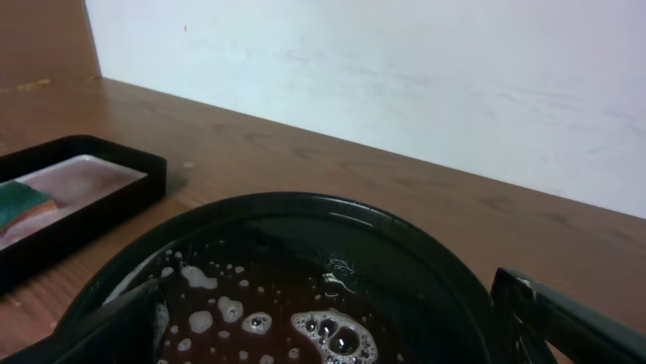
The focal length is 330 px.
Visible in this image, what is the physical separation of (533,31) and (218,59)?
0.579 metres

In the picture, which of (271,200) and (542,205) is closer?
(271,200)

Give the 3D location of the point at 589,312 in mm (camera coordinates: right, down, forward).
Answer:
(56, 27, 67)

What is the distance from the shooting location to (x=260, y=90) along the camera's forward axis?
2.259 feet

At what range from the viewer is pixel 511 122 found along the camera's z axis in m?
0.537

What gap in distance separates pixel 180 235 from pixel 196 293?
0.080 m

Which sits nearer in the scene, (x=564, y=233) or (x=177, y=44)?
(x=564, y=233)

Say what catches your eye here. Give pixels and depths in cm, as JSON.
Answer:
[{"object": "white wall", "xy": [405, 70], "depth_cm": 56.1}]

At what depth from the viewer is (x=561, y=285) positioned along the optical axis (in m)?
0.358

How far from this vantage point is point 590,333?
0.061 meters

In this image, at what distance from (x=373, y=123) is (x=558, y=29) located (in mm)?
309

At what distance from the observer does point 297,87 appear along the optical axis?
64.9cm

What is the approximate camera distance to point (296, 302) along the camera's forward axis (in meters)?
0.296

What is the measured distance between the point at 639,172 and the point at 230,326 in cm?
61.6

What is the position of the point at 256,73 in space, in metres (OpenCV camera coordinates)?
(-0.130, -0.221, 0.674)

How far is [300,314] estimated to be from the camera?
28.6cm

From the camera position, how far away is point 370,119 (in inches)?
24.65

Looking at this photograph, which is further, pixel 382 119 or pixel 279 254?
pixel 382 119
